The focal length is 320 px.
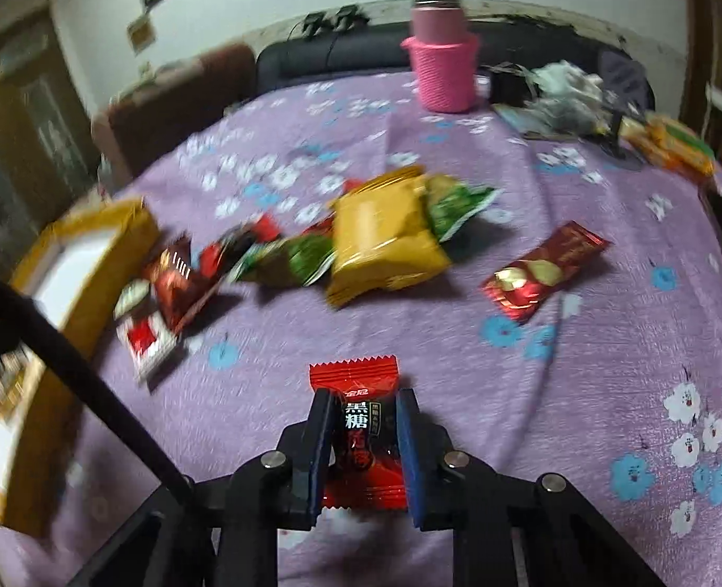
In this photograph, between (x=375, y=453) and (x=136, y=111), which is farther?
(x=136, y=111)

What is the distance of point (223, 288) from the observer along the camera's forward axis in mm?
206

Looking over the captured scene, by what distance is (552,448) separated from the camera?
10.8 cm

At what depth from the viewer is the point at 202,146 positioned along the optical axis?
42.2 centimetres

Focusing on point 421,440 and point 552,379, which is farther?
point 552,379

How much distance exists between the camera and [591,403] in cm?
11.6

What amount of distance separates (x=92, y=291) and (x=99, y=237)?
16.5 cm

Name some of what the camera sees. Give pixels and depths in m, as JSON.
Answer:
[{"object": "yellow bag", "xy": [384, 238], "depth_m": 0.161}, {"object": "pink flask", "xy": [445, 59], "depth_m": 0.298}, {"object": "small red candy packet", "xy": [361, 422], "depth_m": 0.111}, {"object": "yellow-rimmed white tray", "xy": [101, 233], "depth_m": 0.290}, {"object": "lone red wafer packet", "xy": [542, 272], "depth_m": 0.155}]

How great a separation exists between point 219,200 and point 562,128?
1.256ft

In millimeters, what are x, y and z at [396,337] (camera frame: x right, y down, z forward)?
(18, 22, 159)

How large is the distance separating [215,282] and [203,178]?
178 mm

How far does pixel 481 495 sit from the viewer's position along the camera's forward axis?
5.9 centimetres

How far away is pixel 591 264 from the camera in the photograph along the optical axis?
0.167 metres

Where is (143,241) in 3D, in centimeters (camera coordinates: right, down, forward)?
(-20.1, -5.2, 24.9)

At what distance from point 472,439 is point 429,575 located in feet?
0.197

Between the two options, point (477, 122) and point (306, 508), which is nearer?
point (306, 508)

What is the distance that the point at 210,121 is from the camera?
1.298 metres

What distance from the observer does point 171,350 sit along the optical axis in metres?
0.171
